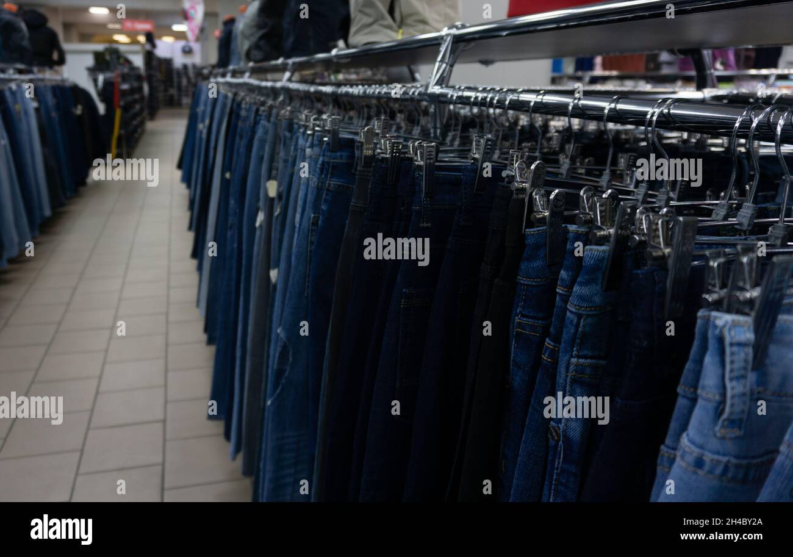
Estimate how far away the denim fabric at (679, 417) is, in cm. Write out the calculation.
Edges: (710, 310), (657, 501)
Physical size ≈ 21.2 cm
Size in pixels = √((710 − 657)² + (501 − 310)²) = 198 px
Focal length ≈ 600 px
Distance from the camera = focal length × physical size / size in pixels = 600 × 21.2 / 198 = 64.2 cm
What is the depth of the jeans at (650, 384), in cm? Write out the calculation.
Edges: (665, 271), (617, 501)
Physical size ≈ 27.6 cm
Size in pixels = √((665 − 617)² + (501 − 271)²) = 235 px
Distance from the camera = focal length × physical size / size in pixels = 600 × 27.6 / 235 = 70.5 cm
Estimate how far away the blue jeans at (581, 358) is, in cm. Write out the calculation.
Edges: (597, 245), (565, 501)
Physical size ≈ 33.0 cm
Size in pixels = √((597 − 565)² + (501 − 245)²) = 258 px
Distance from the camera = focal length × physical size / size in pixels = 600 × 33.0 / 258 = 76.7 cm
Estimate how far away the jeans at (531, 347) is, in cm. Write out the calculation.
Edges: (546, 228), (501, 499)
Physical size ≈ 39.7 cm
Size in pixels = √((546 − 501)² + (499 − 228)²) = 275 px
Distance from the camera = focal length × physical size / size in pixels = 600 × 39.7 / 275 = 86.6 cm
